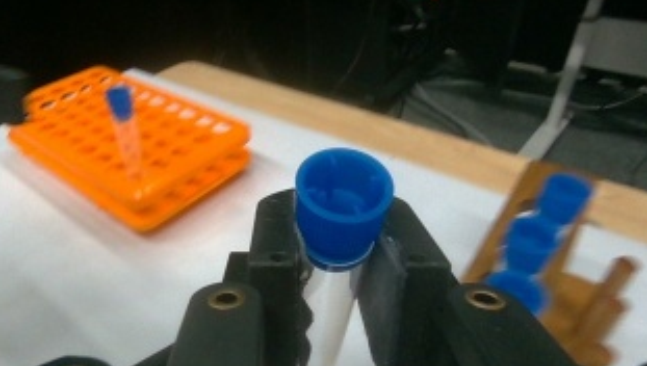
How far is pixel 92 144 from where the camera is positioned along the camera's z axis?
0.359 m

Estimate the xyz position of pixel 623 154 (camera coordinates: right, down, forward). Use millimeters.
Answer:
(956, -88, 1538)

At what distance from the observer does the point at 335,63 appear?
1.582 metres

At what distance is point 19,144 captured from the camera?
41.1 centimetres

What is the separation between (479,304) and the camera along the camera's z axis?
0.069 m

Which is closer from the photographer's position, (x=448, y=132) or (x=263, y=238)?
(x=263, y=238)

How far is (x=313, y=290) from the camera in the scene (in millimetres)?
90

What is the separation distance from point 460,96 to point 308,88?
64.9 centimetres

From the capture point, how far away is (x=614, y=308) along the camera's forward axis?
199mm

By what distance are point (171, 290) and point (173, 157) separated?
104 mm

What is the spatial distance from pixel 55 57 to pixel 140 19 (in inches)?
11.73

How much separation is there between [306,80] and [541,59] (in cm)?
102.9

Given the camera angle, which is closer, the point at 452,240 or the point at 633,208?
the point at 452,240

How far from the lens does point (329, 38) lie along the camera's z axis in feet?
5.059

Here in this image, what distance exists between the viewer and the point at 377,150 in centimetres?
47.0

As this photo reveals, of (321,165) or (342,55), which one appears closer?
(321,165)

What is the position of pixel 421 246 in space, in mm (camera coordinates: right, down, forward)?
(17, 11, 80)

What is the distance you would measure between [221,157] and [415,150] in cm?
20.6

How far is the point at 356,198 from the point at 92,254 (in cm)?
30.2

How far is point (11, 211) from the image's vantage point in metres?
0.364

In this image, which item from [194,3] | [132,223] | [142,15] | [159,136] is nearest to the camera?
[132,223]

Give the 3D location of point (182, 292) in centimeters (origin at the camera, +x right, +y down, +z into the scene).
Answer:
(-9.6, 7.4, 29.5)

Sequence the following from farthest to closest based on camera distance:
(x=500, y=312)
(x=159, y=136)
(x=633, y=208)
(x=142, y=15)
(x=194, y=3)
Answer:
(x=194, y=3) → (x=142, y=15) → (x=633, y=208) → (x=159, y=136) → (x=500, y=312)
